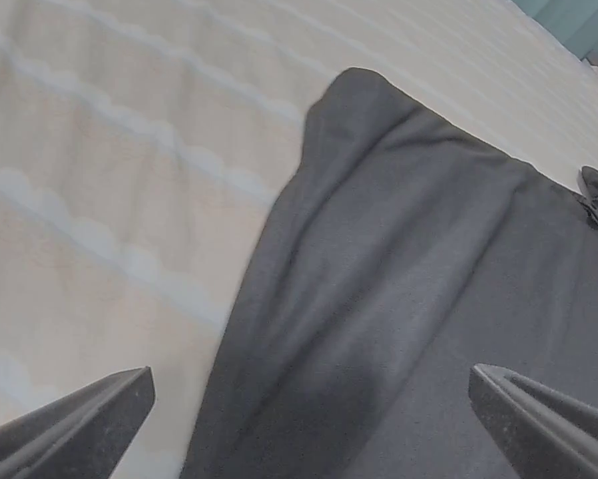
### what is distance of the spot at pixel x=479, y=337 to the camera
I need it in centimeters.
Around 21.7 cm.

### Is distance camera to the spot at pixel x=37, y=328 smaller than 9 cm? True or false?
False.

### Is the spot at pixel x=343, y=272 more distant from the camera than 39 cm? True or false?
False.

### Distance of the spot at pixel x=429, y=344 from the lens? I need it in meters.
Around 0.201 m.

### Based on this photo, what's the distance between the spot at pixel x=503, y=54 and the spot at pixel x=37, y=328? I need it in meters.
Around 0.753 m.

